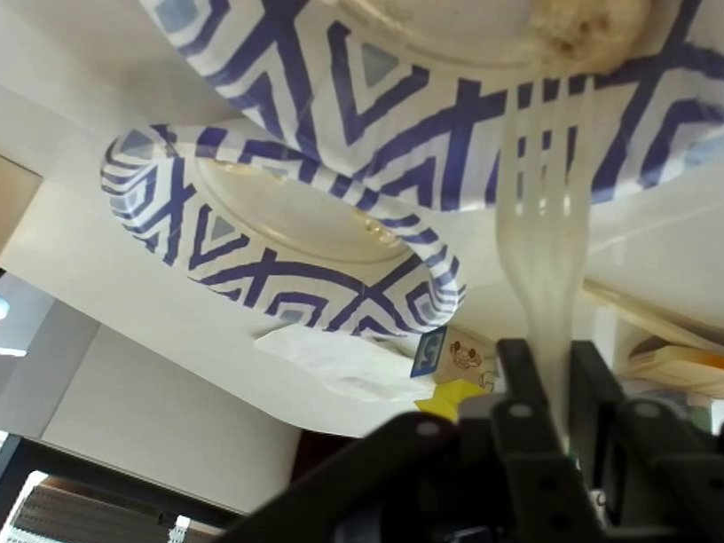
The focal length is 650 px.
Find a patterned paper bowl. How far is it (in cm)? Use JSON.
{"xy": [233, 207], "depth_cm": 30.7}
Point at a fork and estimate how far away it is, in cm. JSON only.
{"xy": [541, 189], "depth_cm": 17.8}
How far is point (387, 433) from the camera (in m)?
0.12
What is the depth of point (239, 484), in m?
1.27
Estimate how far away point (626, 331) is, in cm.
32.6
